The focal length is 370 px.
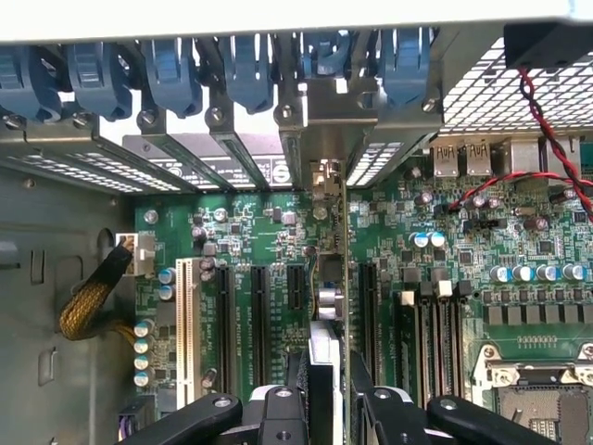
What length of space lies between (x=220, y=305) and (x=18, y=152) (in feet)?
0.42

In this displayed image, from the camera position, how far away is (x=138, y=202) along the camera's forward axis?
217mm

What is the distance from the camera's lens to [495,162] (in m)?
0.20

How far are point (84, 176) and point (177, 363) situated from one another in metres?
0.11

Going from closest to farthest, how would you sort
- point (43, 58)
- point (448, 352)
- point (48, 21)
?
point (48, 21), point (43, 58), point (448, 352)

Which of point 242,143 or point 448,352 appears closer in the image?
point 242,143

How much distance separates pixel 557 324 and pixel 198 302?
205mm

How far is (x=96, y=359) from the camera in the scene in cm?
18.7

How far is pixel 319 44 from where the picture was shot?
9.4cm

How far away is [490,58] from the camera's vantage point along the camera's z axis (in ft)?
0.35

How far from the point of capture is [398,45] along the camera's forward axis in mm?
89

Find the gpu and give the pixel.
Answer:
(332, 278)

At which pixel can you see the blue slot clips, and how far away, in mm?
(246, 69), 91 mm

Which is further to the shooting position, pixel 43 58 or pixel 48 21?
pixel 43 58

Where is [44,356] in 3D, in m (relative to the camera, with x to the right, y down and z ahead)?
(-0.106, 0.055, 0.152)

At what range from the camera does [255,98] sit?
0.10 m

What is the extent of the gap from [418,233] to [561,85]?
0.338 ft

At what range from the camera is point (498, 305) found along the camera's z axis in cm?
20.6

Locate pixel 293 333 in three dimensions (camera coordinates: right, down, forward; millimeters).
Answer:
(-1, 62, 211)
